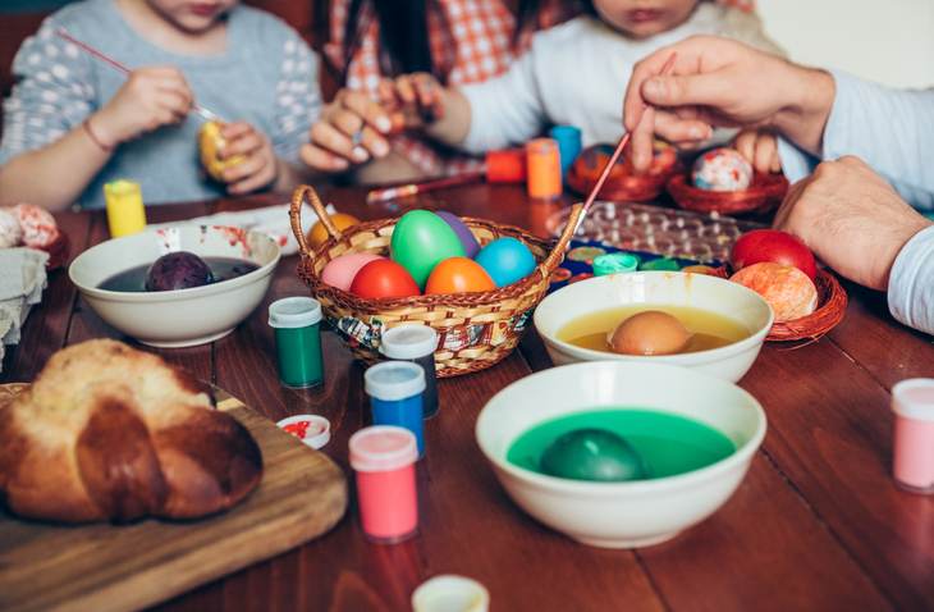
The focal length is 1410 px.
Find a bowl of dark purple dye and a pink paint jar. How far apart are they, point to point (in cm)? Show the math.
Bowl of dark purple dye: pixel (178, 281), depth ≈ 91.8 cm
Pink paint jar: pixel (385, 482), depth ≈ 70.8 cm
Offset across the image ≈ 18.1 cm
Depth offset = 91.8 - 70.8 = 21.0 cm
Distance = √(offset across the image² + depth offset²) = √(18.1² + 21.0²) = 27.7 cm
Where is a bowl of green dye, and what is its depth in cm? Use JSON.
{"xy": [650, 420], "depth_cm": 74.5}
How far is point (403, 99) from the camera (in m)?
1.34
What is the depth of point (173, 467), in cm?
71.0
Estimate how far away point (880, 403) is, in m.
0.81
